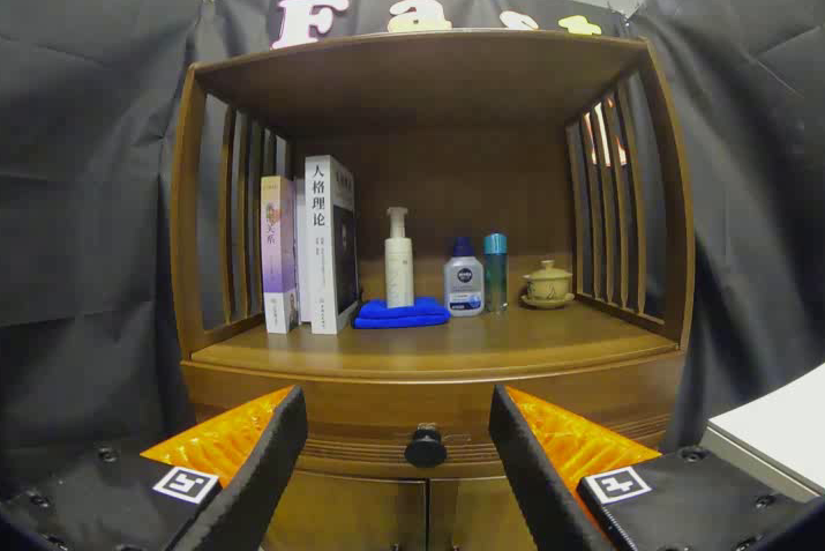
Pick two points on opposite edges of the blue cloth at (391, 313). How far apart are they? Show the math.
Physical size: about 12.6 cm
Endpoints: (357, 315), (447, 310)
Size in pixels = sqrt((447 - 357)^2 + (315 - 310)^2) = 90 px
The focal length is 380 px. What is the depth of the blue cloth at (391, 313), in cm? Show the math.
Depth = focal length * physical size / size in pixels = 380 * 12.6 / 90 = 53.2 cm
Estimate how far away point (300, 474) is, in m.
0.324
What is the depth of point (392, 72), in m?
0.438
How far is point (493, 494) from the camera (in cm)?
30.8
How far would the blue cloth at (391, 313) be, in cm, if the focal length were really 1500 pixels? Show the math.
Depth = focal length * physical size / size in pixels = 1500 * 12.6 / 90 = 210.0 cm
